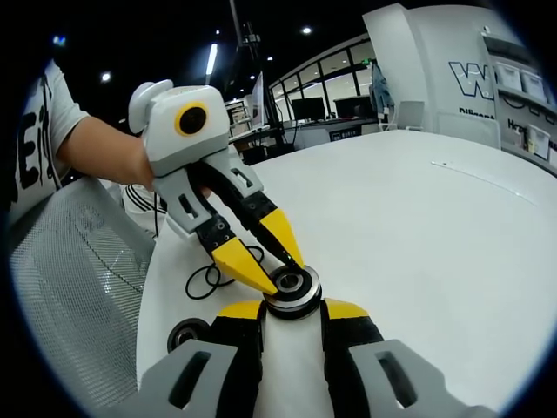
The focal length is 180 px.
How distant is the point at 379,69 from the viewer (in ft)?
4.94

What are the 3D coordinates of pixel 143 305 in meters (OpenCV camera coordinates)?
(-0.165, 0.104, 0.142)

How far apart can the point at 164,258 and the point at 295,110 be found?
2.60m

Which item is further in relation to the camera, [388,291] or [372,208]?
[372,208]

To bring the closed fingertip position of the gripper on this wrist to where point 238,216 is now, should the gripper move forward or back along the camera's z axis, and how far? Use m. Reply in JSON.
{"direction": "forward", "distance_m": 0.030}

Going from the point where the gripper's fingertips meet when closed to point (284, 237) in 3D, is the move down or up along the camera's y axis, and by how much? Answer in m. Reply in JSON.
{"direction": "up", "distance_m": 0.044}

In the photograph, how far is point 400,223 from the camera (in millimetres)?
179

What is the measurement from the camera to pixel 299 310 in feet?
0.37

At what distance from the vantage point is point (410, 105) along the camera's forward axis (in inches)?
59.95

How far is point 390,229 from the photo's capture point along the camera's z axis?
0.18 metres

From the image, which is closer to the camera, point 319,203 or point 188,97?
point 188,97

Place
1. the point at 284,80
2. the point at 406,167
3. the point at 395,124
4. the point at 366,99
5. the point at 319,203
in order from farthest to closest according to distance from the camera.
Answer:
the point at 284,80, the point at 366,99, the point at 395,124, the point at 406,167, the point at 319,203

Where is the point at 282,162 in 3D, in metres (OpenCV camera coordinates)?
(-0.016, -0.159, 0.558)

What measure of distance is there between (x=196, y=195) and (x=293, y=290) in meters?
0.10

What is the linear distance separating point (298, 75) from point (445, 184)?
4.78 meters

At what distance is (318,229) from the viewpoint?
0.21 metres

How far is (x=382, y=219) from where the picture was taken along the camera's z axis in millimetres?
194

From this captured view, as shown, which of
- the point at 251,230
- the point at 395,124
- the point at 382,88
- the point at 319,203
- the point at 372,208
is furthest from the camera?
the point at 395,124

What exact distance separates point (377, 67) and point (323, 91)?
6.990ft

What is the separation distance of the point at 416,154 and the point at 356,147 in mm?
204

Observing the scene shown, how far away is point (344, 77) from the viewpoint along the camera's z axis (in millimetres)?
2770

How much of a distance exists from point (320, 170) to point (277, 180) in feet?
0.33

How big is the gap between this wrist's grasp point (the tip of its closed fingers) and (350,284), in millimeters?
46

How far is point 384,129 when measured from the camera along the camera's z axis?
74.69 inches

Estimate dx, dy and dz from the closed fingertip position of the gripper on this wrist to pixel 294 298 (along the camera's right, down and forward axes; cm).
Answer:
(0.1, -0.4, -0.9)

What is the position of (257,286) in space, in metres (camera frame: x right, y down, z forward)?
(-0.020, 0.048, 0.116)

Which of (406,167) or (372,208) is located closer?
(372,208)
